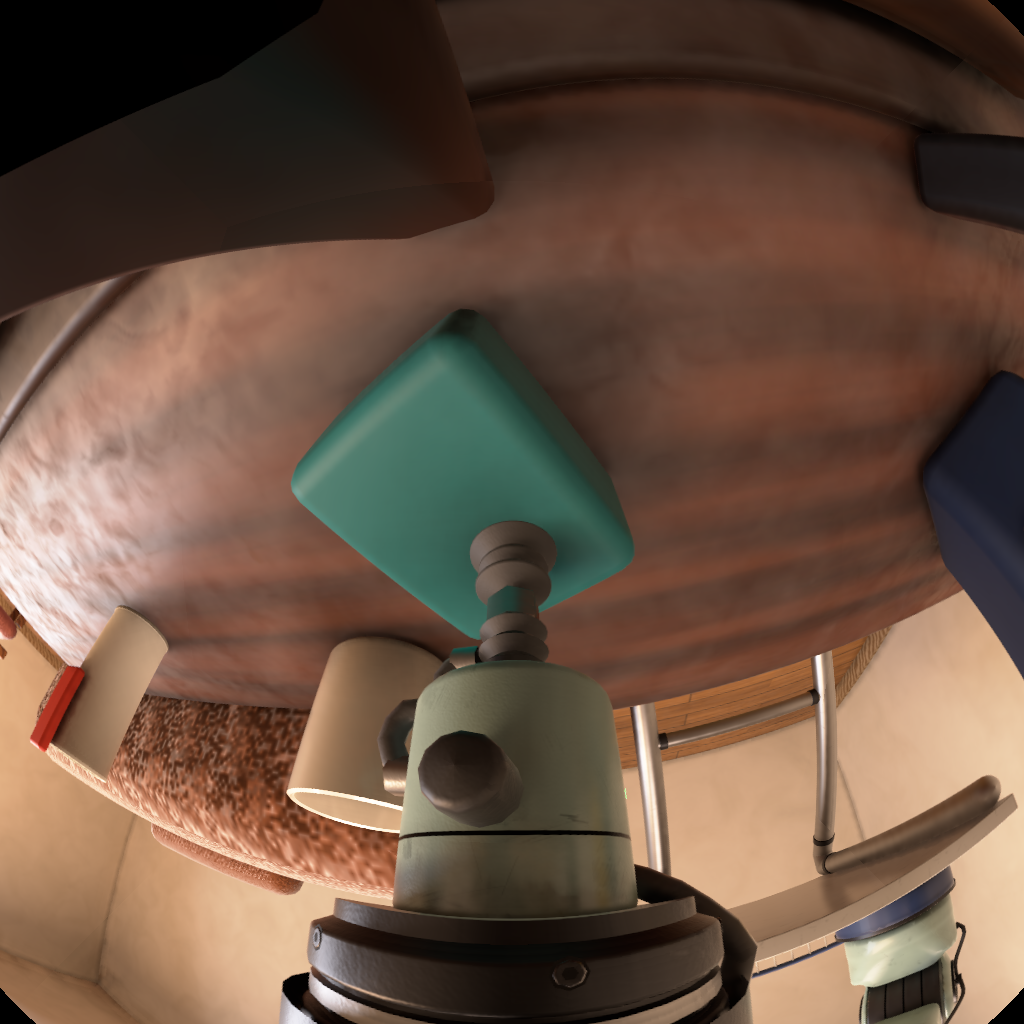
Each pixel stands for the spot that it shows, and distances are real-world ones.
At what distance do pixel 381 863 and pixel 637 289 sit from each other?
0.333 m

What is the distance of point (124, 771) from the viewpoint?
24.8 cm

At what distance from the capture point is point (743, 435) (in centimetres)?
15.1

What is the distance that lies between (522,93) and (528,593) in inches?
5.76

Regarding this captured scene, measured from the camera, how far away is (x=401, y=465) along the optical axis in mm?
103

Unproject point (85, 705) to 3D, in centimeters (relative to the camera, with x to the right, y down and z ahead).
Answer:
(-28.8, 13.1, 15.6)

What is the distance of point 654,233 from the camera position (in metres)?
0.109

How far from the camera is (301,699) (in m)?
0.280

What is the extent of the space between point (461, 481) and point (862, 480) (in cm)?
19.9

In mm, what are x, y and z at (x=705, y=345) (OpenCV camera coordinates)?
(68, -59, 130)

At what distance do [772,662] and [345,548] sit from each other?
0.292 metres

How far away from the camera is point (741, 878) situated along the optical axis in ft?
4.749

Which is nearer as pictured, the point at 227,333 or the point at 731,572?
the point at 227,333

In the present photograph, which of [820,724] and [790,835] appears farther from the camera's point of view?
[790,835]

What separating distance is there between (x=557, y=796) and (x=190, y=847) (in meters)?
2.413

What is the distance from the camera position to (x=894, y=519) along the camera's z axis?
6.96 inches

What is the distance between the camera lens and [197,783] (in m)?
0.238

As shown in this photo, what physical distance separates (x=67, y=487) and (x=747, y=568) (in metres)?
0.411

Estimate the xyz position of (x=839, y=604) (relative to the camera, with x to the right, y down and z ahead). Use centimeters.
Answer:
(22.0, 6.2, 21.9)

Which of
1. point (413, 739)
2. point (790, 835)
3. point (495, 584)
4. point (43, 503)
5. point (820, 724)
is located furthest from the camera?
point (790, 835)

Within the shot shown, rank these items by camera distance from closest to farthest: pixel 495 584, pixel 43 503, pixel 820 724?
1. pixel 495 584
2. pixel 43 503
3. pixel 820 724

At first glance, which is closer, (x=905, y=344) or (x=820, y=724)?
(x=905, y=344)

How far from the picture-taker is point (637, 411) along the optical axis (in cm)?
14.6
